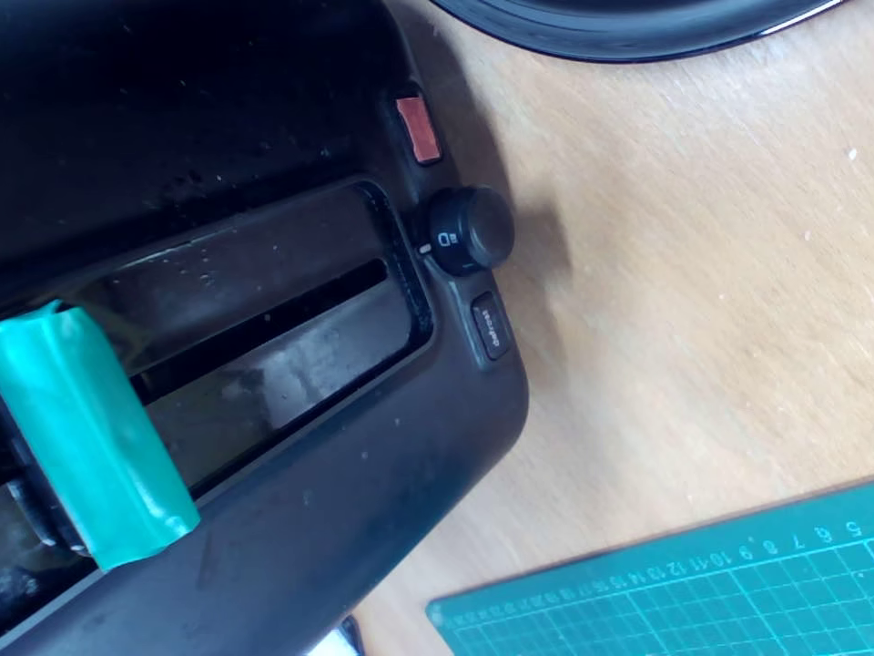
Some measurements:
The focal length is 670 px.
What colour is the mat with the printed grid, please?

The mat with the printed grid is green.

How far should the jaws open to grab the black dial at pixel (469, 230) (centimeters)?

3.6 cm.

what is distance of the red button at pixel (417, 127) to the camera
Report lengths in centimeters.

27.7 cm.

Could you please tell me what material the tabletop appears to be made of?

The tabletop appears to be made of light wood.

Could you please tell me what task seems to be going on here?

Operating a toaster

